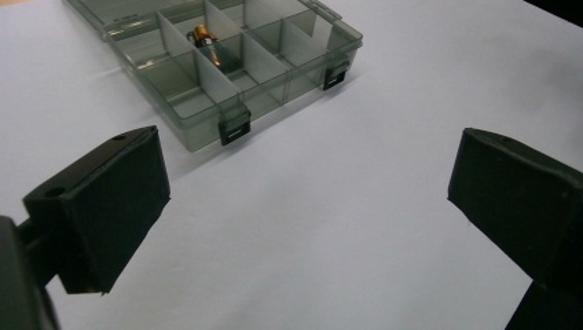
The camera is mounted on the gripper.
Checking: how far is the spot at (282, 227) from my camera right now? approx. 20.5 centimeters
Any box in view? yes
